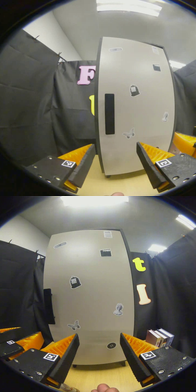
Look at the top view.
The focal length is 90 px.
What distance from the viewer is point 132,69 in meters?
0.308

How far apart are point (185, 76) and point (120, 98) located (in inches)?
51.20

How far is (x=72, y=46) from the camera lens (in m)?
2.128

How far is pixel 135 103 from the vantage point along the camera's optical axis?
285 mm

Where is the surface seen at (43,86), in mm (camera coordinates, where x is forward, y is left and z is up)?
(873, 656, 154)

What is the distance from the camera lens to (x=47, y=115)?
2.854ft

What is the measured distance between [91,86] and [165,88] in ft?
2.851

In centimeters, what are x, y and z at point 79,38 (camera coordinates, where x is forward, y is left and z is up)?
(182.9, 60.7, 181.9)

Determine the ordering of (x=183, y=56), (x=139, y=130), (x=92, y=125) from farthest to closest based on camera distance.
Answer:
(x=183, y=56) → (x=92, y=125) → (x=139, y=130)

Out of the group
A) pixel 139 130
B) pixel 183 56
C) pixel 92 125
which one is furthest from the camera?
pixel 183 56

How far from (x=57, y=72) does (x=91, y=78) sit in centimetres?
53.7

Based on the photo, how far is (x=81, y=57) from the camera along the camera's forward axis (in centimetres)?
277.5

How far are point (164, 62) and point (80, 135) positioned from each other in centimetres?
103.7

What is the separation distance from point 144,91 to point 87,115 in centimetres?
76.7

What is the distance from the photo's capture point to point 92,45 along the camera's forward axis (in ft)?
6.975

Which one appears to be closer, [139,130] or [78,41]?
[139,130]

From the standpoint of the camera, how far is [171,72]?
29.3cm

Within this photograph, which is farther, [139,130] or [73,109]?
[73,109]

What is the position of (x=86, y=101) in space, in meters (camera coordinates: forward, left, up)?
(1.003, 0.129, -0.051)

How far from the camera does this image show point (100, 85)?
305 millimetres

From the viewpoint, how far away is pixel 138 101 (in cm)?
28.5

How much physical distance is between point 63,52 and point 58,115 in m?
1.644

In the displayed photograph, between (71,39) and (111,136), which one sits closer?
(111,136)
